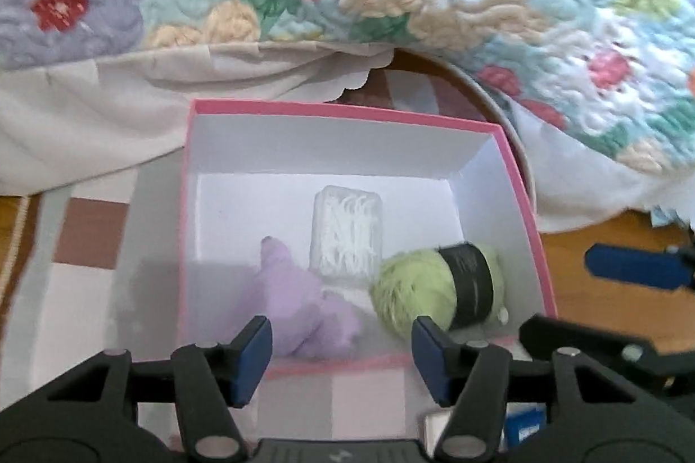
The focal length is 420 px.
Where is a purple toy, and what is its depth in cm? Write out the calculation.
Location: (312, 323)
Edge pixels: (255, 277), (344, 357)
Span in pixels = sqrt((344 - 255)^2 + (357 - 277)^2) = 120 px
True span ≈ 9.6 cm
Depth = focal length * true span / span in pixels = 420 * 9.6 / 120 = 33.6 cm
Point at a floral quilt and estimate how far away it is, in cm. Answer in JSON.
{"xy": [622, 8], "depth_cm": 22.4}
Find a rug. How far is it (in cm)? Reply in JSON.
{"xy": [91, 280], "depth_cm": 31.3}
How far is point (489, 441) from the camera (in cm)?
6.1
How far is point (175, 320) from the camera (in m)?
0.321
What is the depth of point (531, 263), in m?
0.326
